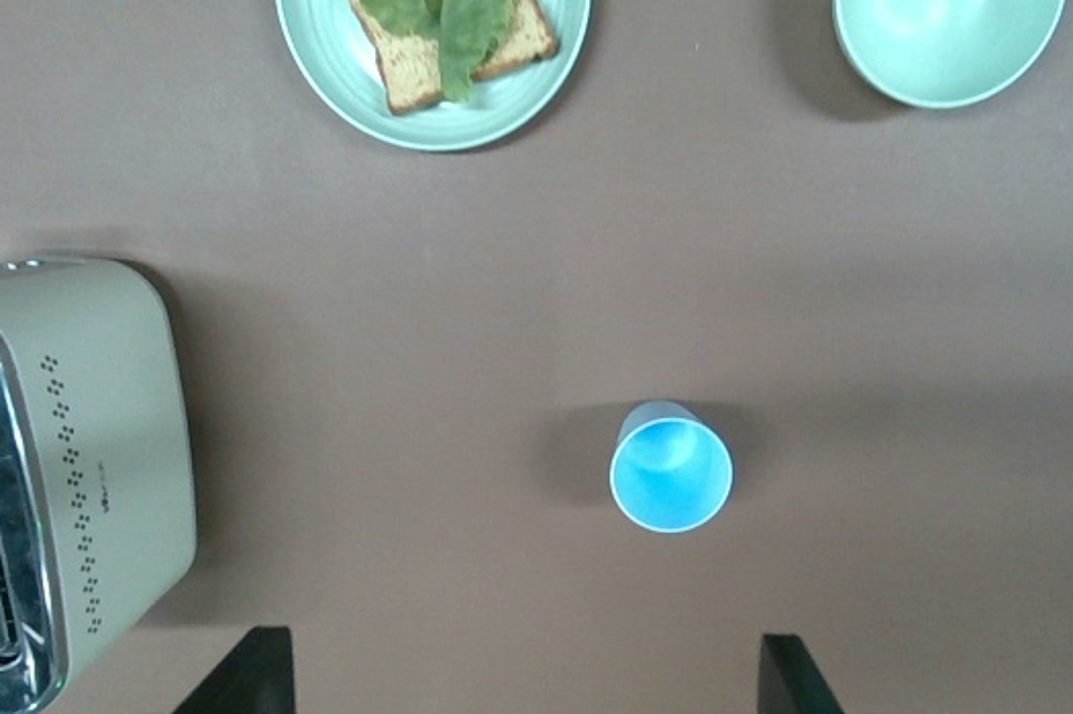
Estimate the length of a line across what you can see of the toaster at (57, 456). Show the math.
True size ≈ 25.9 cm
Endpoints: (57, 260), (57, 696)
Size in pixels = 696 - 260 = 436 px
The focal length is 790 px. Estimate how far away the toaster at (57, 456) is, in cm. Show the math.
Depth = focal length × true size / size in pixels = 790 × 25.9 / 436 = 46.9 cm
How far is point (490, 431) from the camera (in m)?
0.58
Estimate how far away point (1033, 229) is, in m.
0.55
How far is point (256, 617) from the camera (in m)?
0.62
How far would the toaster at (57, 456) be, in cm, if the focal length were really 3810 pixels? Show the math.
Depth = focal length × true size / size in pixels = 3810 × 25.9 / 436 = 226.3 cm
